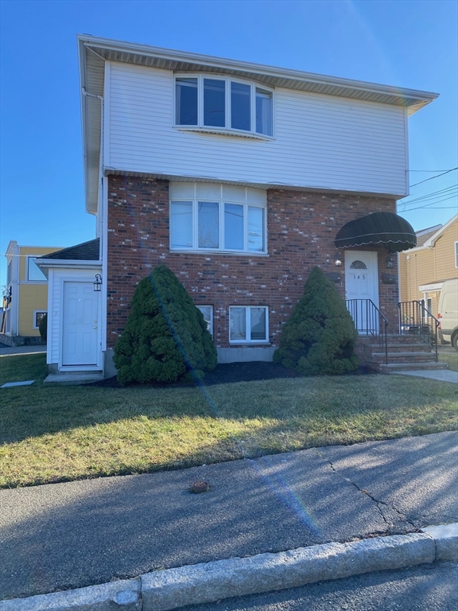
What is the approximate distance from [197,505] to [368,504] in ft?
4.55

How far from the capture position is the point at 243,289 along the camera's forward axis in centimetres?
1106

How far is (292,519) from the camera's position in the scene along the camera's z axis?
10.9 ft

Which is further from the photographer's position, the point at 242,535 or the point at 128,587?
the point at 242,535

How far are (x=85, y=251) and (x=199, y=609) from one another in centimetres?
991

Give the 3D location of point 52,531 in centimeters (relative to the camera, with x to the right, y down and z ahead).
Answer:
(-129, 164, 320)

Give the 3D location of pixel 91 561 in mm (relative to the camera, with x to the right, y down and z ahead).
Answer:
(-887, 1653, 2846)

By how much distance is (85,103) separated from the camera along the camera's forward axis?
11.5 metres

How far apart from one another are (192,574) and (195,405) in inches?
157

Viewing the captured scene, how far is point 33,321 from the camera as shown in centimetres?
2647

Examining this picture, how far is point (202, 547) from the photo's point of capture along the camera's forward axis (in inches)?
117

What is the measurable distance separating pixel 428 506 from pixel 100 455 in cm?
312

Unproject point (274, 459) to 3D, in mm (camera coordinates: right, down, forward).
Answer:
(469, 1577, 4512)

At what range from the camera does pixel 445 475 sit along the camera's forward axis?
416 centimetres

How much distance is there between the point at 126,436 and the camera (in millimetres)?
5156

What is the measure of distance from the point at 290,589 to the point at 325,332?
286 inches

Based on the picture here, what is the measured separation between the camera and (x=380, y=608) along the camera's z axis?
2.55m

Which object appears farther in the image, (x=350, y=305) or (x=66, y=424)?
(x=350, y=305)

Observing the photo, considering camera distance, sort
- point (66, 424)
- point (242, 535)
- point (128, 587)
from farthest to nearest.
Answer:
point (66, 424)
point (242, 535)
point (128, 587)

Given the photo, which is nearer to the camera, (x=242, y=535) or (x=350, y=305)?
(x=242, y=535)

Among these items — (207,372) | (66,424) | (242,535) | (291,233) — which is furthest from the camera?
(291,233)

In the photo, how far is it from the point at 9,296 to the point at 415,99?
26312mm

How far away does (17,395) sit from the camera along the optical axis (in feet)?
26.1
